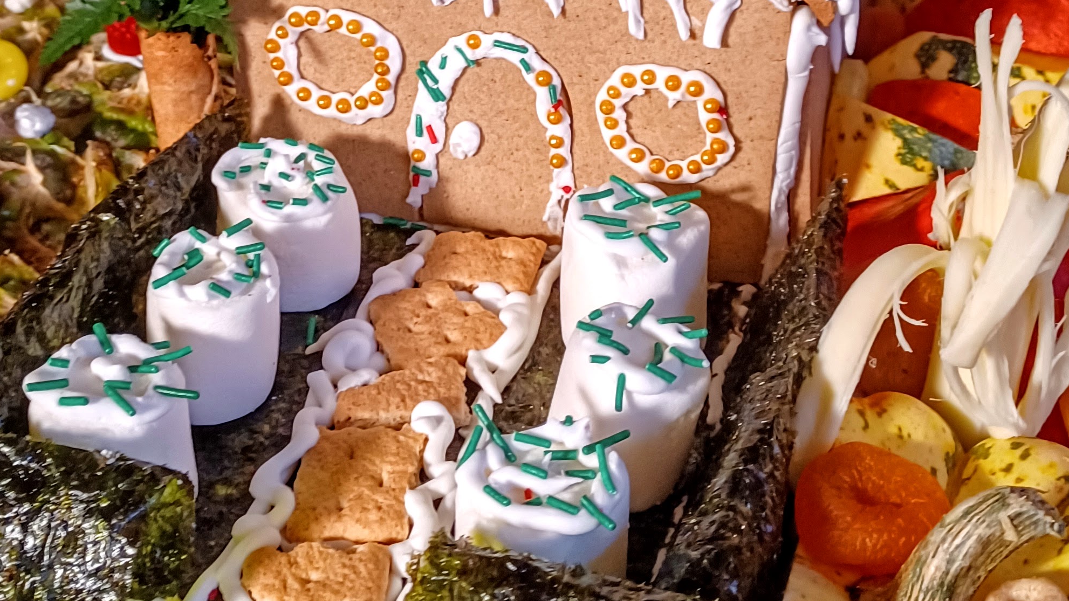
**Question:** For my lab report, what is the width of the dried apricot piece near (864, 509)? I need it in millimetres. Roughly is fine.
**Answer:** Best guess: 31 millimetres.

